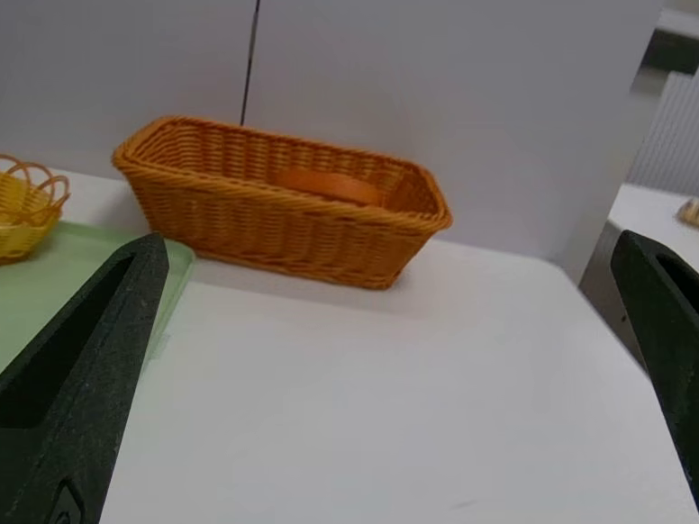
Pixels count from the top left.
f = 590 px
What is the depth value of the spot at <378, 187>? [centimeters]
64.5
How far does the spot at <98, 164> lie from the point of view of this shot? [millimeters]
655
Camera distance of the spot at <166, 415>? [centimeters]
33.6
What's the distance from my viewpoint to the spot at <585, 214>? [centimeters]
69.7
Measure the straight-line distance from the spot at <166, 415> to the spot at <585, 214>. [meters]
0.548
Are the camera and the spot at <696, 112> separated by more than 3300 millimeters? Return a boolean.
false
